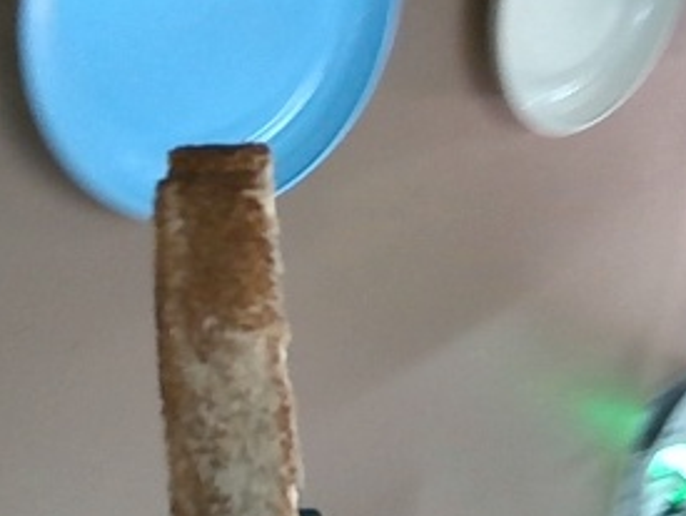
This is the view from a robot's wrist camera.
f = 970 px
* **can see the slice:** true
